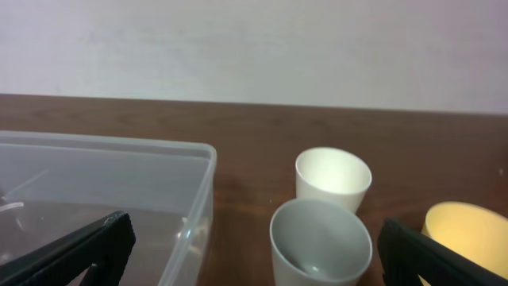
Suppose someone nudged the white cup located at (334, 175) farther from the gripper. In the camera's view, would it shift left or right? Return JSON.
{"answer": "right"}
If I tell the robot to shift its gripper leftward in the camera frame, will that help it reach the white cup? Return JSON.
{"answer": "no"}
